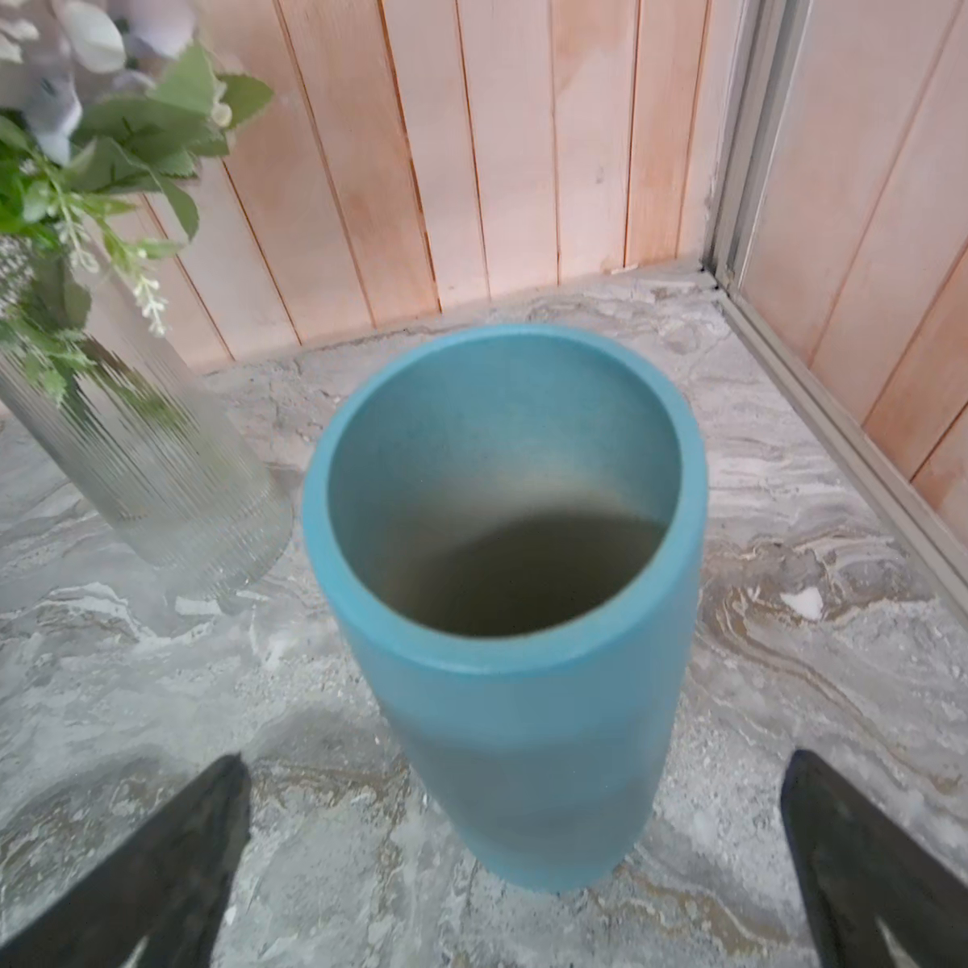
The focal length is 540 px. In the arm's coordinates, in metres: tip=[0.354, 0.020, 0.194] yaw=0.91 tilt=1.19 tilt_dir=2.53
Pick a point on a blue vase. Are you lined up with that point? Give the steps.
Blue vase: at (511, 712)
Going straight down, the gripper lands at: (555, 896)
Error right in the picture ≈ 0.003 m
Error up in the picture ≈ 0.005 m
Picture right, in the arm's axes = (cos(yaw), sin(yaw)) = (cos(0.91), sin(0.91)) = (0.614, 0.790)
Picture up, in the arm's axes = (-sin(yaw), cos(yaw)) = (-0.790, 0.614)
Move = error right × picture right + error up × picture up = 0.003 × (0.614, 0.790) + 0.005 × (-0.790, 0.614) = (-0.002, 0.005) m
New position = tip + move = (0.354, 0.020) + (-0.002, 0.005) = (0.352, 0.025) m
Length of the move = √((-0.002)² + 0.005²) = 0.005 m
Lined up (within 0.02 m)? 0.005 < 0.02, so yes
